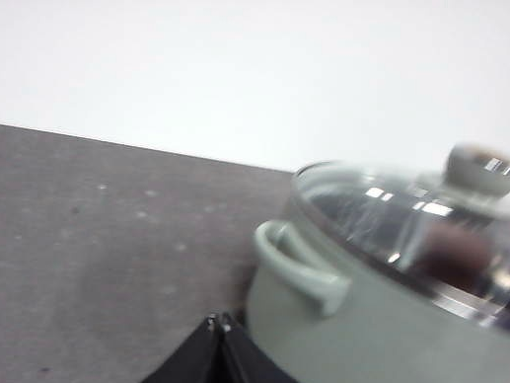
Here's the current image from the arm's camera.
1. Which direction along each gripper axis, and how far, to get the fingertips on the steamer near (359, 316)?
The gripper should go 79mm to the right, 58mm down and 105mm forward.
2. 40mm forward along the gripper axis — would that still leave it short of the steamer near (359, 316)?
yes
